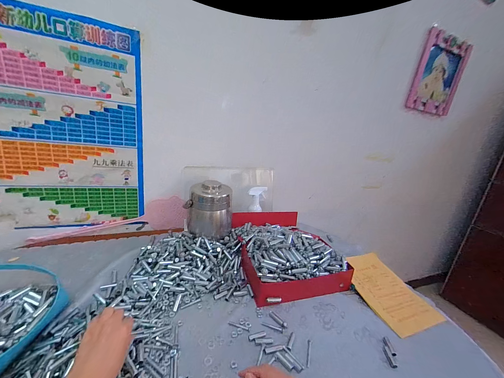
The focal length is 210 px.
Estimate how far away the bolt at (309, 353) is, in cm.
46.3
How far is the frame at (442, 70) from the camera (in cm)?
111.0
